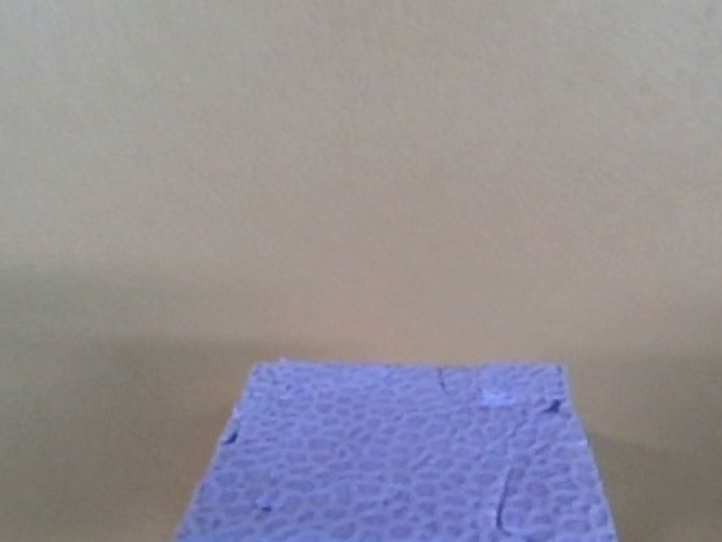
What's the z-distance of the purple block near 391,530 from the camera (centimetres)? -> 11
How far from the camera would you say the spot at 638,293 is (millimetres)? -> 326
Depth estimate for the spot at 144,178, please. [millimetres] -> 336
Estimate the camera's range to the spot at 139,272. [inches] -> 13
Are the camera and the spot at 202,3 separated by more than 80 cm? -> Nope
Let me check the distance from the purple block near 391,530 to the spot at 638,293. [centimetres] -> 24
